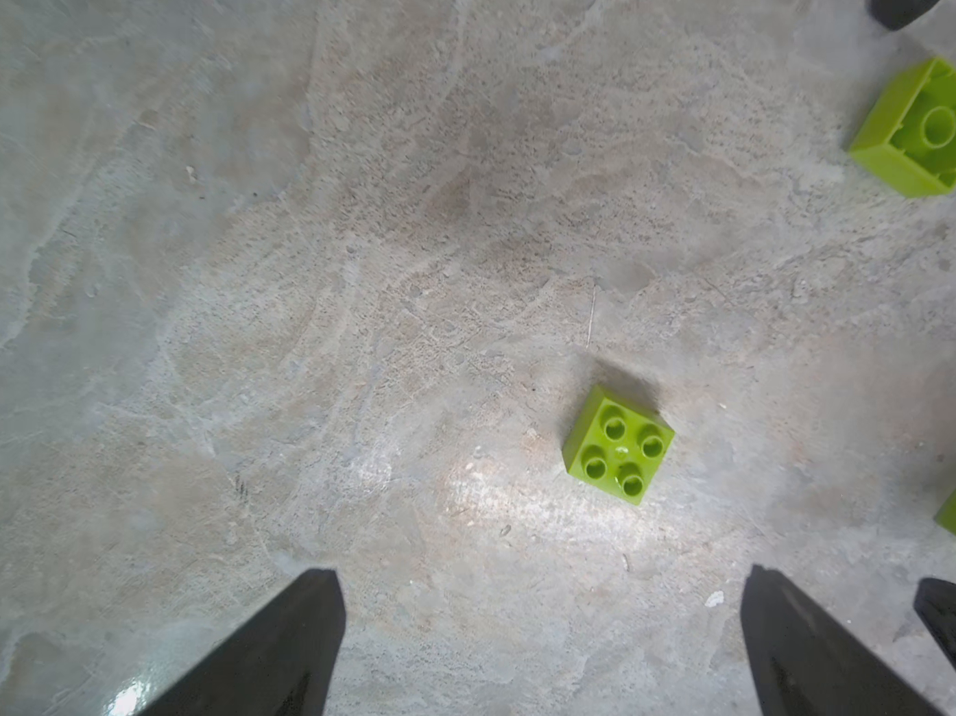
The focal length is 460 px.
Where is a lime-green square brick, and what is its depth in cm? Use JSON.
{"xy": [615, 449], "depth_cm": 16.9}
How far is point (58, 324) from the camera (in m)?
0.16
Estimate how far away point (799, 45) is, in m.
0.17
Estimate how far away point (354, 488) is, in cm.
18.3
